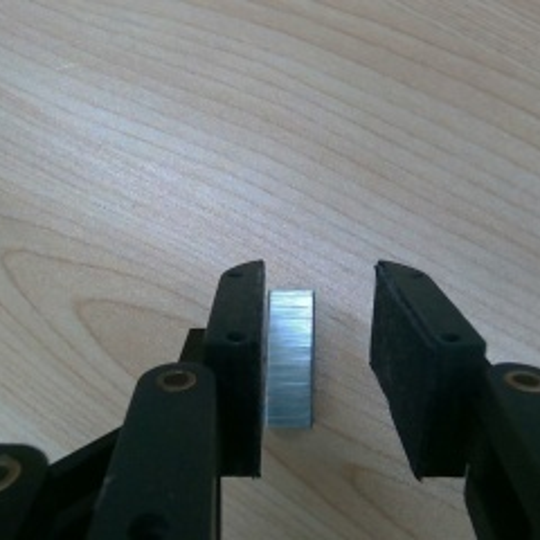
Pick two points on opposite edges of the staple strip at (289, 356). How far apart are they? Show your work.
Actual size ≈ 3.5 cm
Opposite edges: (289, 291), (289, 426)
Apparent size = 426 − 291 = 135 px
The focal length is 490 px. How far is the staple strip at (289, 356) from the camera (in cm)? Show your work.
Distance from the camera = focal length × actual size / apparent size = 490 × 3.5 / 135 = 12.7 cm
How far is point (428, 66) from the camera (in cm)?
15.1
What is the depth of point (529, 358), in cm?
13.2
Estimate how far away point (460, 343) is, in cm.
7.1
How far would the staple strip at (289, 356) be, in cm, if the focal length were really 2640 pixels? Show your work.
Distance from the camera = focal length × actual size / apparent size = 2640 × 3.5 / 135 = 68.4 cm
